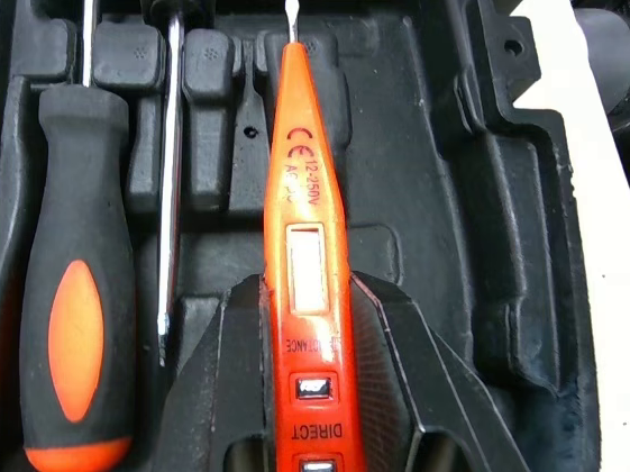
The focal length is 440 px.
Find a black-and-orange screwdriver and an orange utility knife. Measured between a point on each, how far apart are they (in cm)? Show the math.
Black-and-orange screwdriver: at (78, 306), depth ~ 9.1 cm
Orange utility knife: at (320, 455), depth ~ 8.2 cm
Gap across the image ~ 5.6 cm
Depth gap = 9.1 - 8.2 = 0.9 cm
Straight-line distance = sqrt(gap across the image**2 + depth gap**2) = sqrt(5.6**2 + 0.9**2) = 5.7 cm
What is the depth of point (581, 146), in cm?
14.8
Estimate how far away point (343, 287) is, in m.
0.09
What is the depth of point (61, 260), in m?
0.09
